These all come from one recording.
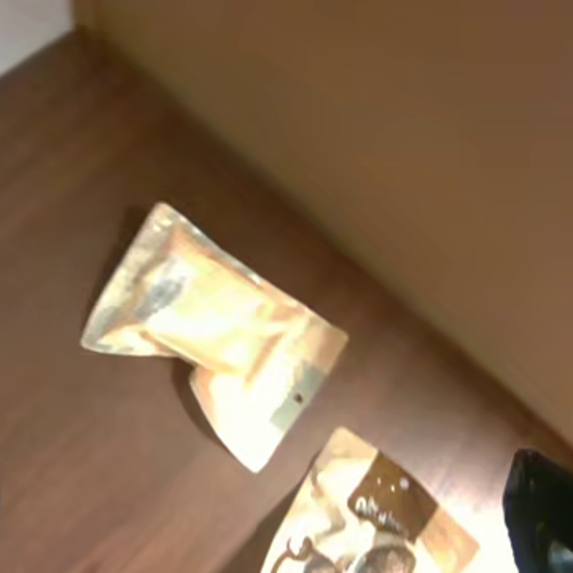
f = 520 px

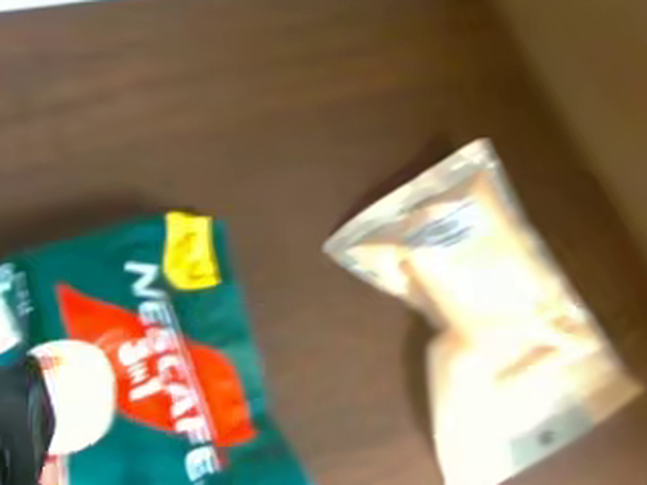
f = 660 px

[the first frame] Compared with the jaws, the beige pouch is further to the left in the image.
